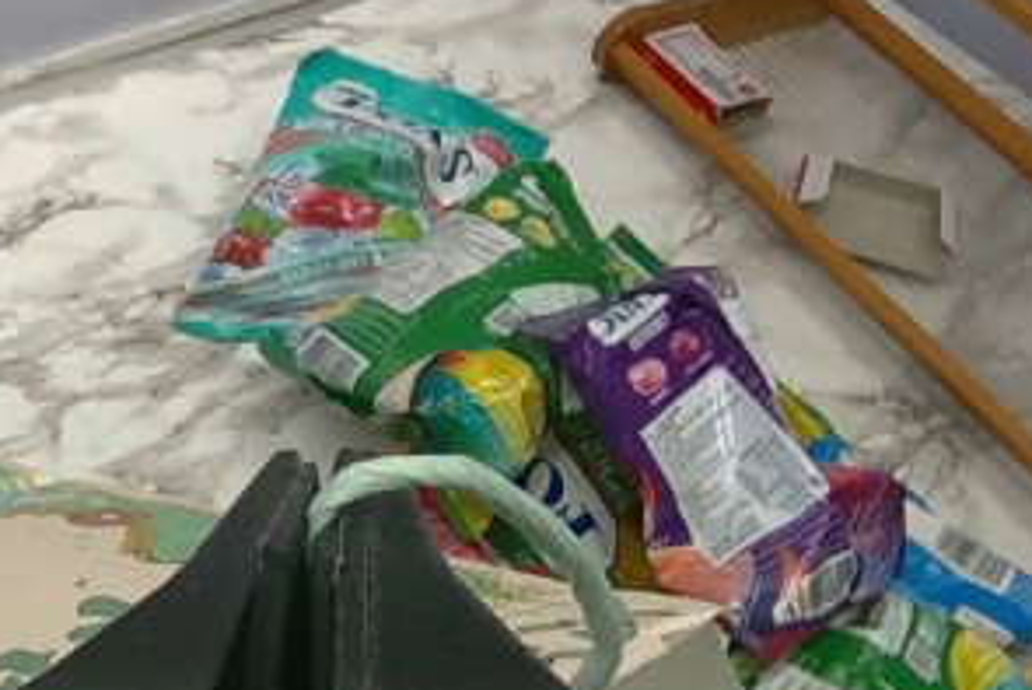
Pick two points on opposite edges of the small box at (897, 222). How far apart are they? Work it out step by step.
True span ≈ 8.5 cm
Edge pixels: (796, 193), (954, 239)
Span in the image = sqrt((954 - 796)^2 + (239 - 193)^2) = 165 px
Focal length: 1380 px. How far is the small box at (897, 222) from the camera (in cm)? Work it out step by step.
Depth = focal length * true span / span in the image = 1380 * 8.5 / 165 = 71.1 cm
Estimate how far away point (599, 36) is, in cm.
73.3
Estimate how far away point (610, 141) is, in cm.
71.7
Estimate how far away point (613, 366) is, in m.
0.467
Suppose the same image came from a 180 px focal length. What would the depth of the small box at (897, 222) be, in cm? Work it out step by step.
Depth = focal length * true span / span in the image = 180 * 8.5 / 165 = 9.3 cm
